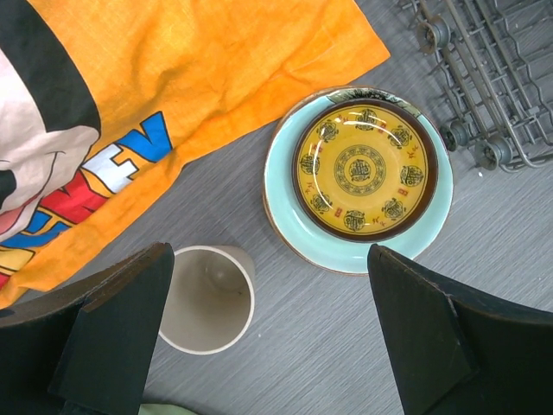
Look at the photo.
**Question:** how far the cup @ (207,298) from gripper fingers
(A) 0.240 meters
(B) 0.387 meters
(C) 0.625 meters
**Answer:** (A)

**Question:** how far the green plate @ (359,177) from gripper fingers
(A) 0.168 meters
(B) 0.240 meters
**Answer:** (B)

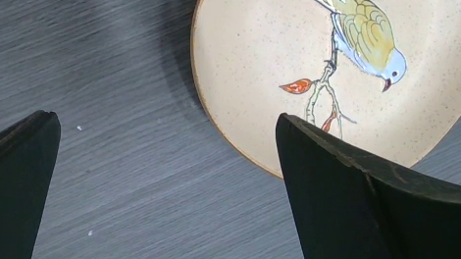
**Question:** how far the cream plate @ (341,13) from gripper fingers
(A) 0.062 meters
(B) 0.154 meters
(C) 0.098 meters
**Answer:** (B)

